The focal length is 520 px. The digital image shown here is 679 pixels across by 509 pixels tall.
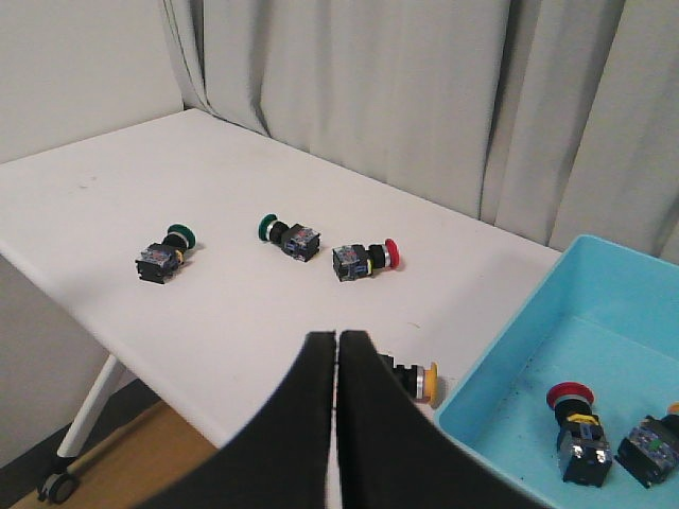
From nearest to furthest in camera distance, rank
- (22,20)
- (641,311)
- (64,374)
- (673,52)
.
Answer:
(673,52)
(641,311)
(22,20)
(64,374)

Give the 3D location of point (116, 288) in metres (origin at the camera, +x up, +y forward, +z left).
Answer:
(-0.055, 0.618, 0.259)

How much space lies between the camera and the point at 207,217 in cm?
75.2

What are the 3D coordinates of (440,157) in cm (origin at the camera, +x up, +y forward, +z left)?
(12.3, 76.0, -15.2)

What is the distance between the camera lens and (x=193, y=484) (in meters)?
0.060

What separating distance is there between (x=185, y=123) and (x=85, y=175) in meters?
0.244

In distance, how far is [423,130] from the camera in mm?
756

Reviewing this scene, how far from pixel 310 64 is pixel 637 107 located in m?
0.473

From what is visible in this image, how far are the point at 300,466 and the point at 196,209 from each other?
0.737 metres

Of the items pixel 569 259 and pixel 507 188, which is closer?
pixel 569 259

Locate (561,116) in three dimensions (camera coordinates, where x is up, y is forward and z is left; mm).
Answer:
(149, 622, -267)

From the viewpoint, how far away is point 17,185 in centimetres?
80.9

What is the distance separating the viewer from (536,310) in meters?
0.486

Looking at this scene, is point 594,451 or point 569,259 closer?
point 594,451

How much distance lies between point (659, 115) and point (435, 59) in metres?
0.271

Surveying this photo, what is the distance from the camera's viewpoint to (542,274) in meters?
0.672

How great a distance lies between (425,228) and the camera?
2.471ft

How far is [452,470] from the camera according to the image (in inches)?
2.57

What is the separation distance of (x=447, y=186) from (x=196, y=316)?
412 mm

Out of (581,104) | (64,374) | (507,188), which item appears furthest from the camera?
(64,374)

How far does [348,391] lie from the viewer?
0.090m

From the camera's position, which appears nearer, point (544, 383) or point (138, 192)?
point (544, 383)

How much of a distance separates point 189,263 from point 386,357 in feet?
0.979
